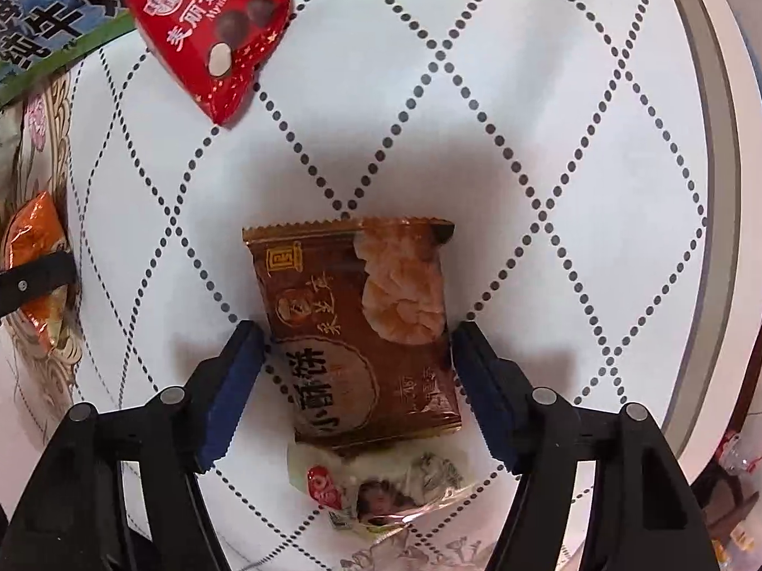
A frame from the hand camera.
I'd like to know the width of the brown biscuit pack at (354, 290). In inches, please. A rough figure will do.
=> 2 inches
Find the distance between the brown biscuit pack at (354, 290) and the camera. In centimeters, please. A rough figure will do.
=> 10 centimeters
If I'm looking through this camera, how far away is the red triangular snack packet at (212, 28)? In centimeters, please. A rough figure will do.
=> 11 centimeters
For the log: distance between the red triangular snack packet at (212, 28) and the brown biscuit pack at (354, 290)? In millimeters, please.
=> 109 millimeters
